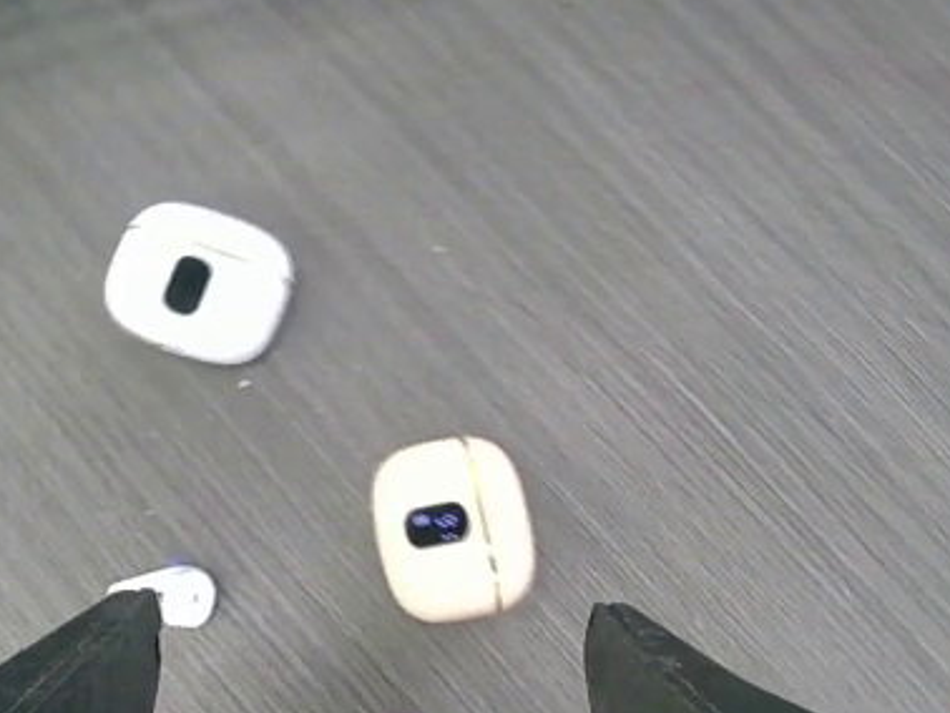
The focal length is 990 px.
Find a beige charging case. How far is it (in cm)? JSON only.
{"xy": [453, 528], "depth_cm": 27.9}
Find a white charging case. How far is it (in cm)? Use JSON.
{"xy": [199, 282], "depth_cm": 28.9}
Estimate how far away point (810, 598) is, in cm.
30.6
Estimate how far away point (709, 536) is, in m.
0.308
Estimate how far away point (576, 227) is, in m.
0.325
